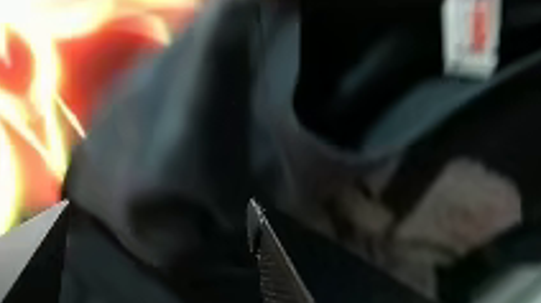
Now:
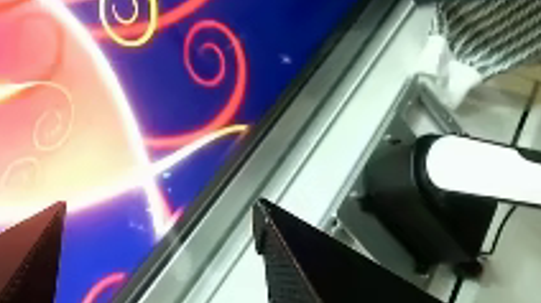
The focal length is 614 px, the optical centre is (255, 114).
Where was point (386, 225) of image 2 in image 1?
out of view
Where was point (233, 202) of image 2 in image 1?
out of view
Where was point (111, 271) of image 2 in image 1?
out of view
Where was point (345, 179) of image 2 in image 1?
out of view
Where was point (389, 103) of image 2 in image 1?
out of view
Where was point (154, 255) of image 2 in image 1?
out of view
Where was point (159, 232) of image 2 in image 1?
out of view
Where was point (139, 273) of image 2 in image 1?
out of view
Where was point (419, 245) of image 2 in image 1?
out of view
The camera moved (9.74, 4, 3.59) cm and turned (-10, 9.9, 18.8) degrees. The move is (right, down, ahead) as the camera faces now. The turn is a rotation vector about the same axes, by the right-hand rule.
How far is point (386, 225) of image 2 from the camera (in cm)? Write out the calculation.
Same point in image 1: out of view, so can't triangulate
Depth by eye ≈ 61.1 cm
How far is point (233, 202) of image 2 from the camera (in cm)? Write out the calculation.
Same point in image 1: out of view, so can't triangulate
Depth by eye ≈ 55.5 cm
